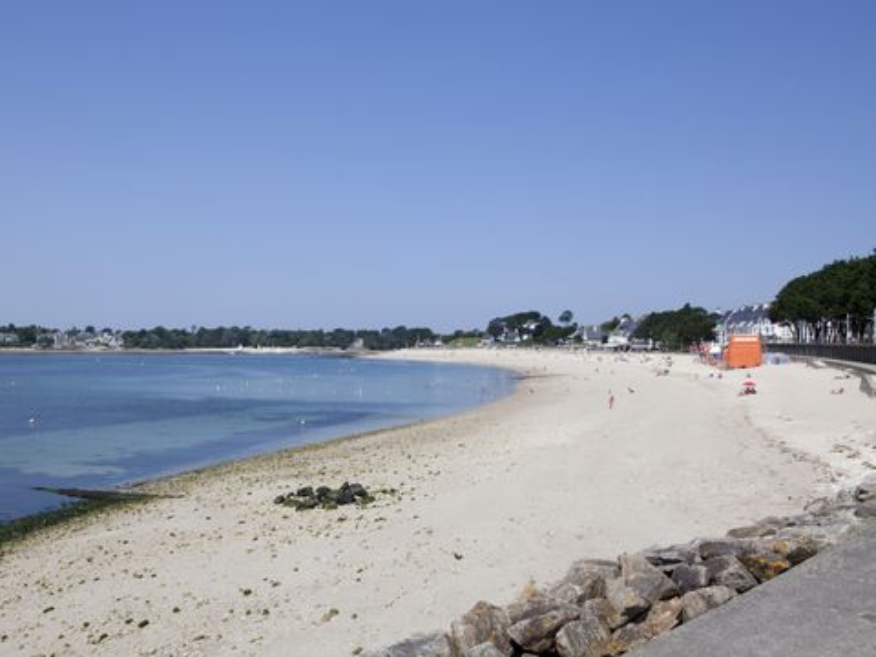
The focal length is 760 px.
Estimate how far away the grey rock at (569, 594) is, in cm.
707.0
